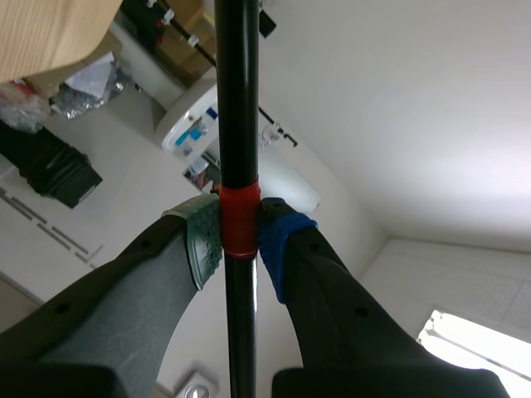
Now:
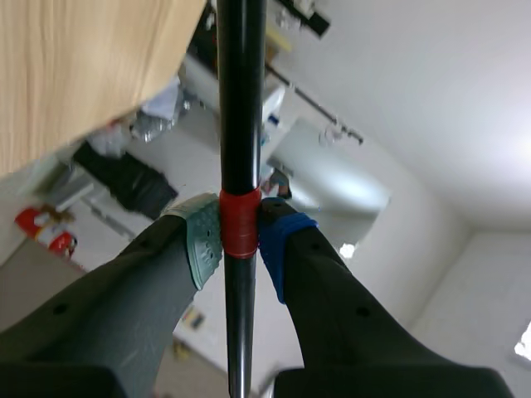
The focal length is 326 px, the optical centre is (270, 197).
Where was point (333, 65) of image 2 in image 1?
[276, 67]
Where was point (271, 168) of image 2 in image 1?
[206, 163]
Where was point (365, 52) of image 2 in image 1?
[307, 59]
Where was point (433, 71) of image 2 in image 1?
[366, 87]
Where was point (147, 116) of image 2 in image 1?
[71, 90]
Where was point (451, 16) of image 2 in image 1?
[385, 38]
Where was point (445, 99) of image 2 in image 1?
[374, 114]
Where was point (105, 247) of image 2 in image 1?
[8, 232]
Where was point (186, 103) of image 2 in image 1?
[119, 83]
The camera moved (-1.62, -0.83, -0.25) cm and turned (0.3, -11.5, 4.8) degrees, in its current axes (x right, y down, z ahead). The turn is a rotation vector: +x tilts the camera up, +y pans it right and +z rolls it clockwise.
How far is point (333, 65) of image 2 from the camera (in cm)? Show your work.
Same point in image 1: (276, 67)
Lens distortion: small
With the camera's turn undone = (276, 67) rotated by (-0.3, 11.5, -4.8) degrees = (331, 63)
Disparity in x = 331 - 333 = -2 px, too small to triangulate
Depth ≈ 197.4 cm
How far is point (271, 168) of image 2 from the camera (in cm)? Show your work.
Same point in image 1: (206, 163)
Lens distortion: small
With the camera's turn undone = (206, 163) rotated by (-0.3, 11.5, -4.8) degrees = (270, 168)
Disparity in x = 270 - 271 = -1 px, too small to triangulate
Depth ≈ 237.2 cm
